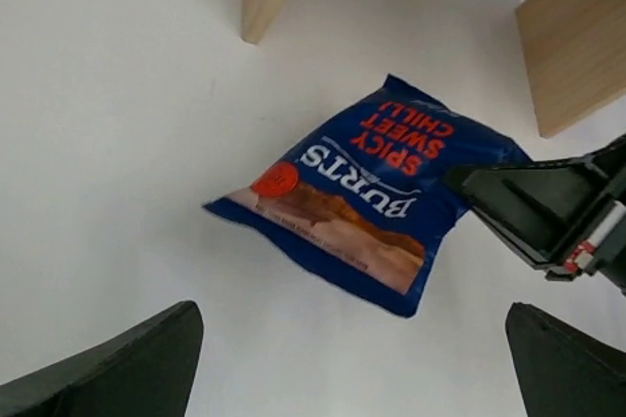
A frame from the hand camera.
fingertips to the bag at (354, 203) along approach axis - 0.137 meters
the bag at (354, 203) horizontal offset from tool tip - left: 0.005 meters
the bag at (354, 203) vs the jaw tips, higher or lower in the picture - higher
